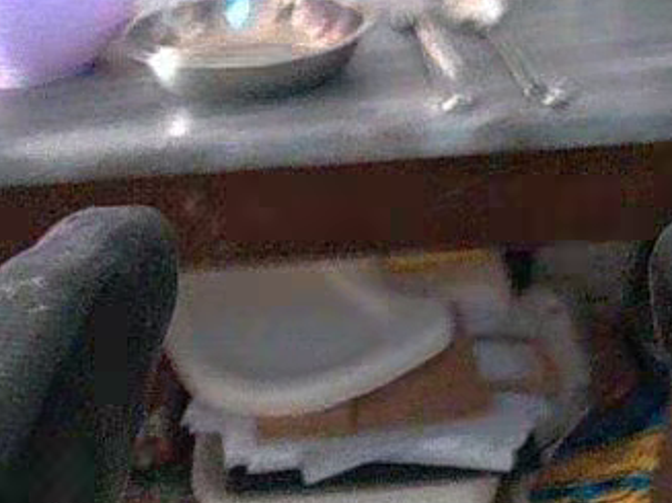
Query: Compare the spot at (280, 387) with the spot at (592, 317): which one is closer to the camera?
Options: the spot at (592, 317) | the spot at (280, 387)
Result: the spot at (280, 387)
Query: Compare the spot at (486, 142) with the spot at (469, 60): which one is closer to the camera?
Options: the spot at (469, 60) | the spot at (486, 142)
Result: the spot at (486, 142)
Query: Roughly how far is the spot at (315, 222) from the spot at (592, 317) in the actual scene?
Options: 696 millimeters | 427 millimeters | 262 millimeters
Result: 696 millimeters
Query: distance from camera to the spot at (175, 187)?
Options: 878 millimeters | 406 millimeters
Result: 406 millimeters
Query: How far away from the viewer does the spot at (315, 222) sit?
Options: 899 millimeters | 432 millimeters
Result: 432 millimeters
